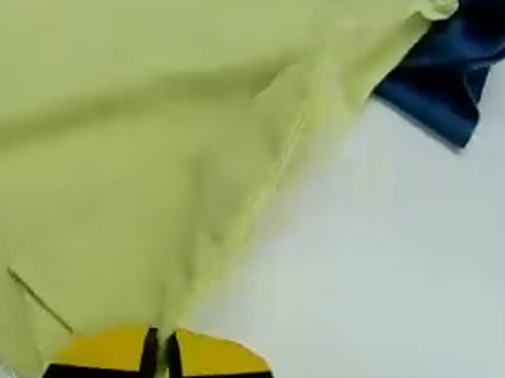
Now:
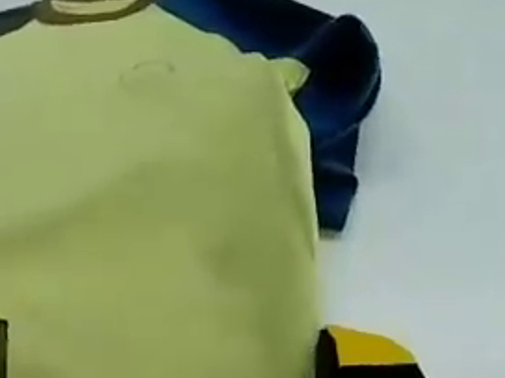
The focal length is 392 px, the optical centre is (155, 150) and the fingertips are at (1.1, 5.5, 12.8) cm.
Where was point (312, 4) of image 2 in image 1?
out of view
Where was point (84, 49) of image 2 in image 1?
out of view
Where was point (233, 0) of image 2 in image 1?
out of view
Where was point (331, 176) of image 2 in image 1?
[464, 101]
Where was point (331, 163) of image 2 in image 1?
[467, 89]
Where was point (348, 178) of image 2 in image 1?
[473, 110]
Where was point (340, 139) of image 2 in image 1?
[473, 71]
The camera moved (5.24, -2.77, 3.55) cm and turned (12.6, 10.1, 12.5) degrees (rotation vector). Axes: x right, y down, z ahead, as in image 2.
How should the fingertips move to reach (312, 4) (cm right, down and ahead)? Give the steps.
Same point in image 1: out of view, so can't triangulate
Estimated depth ≈ 27.5 cm
Right of the camera ≈ 12.4 cm
Down from the camera ≈ -11.5 cm
Offset = (right, down, depth) − fingertips = (12.4, -11.5, 27.5) − (1.1, 5.5, 12.8) = (11.3, -17.0, 14.7) cm
Between the fingers? no
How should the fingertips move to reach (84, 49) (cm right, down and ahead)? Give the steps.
Same point in image 1: out of view, so can't triangulate
Estimated depth ≈ 27.7 cm
Right of the camera ≈ -5.2 cm
Down from the camera ≈ -7.5 cm
Offset = (right, down, depth) − fingertips = (-5.2, -7.5, 27.7) − (1.1, 5.5, 12.8) = (-6.3, -13.0, 14.9) cm
Between the fingers? no
